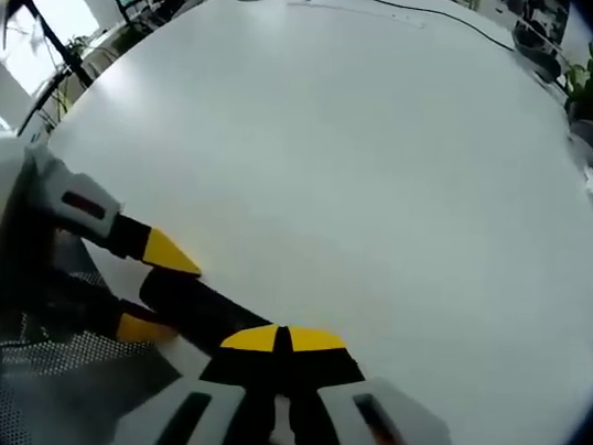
Q1. How far off is the remote control at pixel (203, 307) from whoever took this picture?
A1. 139 mm

Q2. How far are the remote control at pixel (203, 307) and pixel (124, 76) from each other?
A2. 534 mm

Q3. Distance of pixel (287, 251) relative to pixel (358, 354)?
A3. 82 mm

Q4. Estimate the camera's range to pixel (263, 216).
A4. 163 mm

Q5. Out of pixel (124, 76) and pixel (287, 251), which is closer in?
A5. Pixel (287, 251)

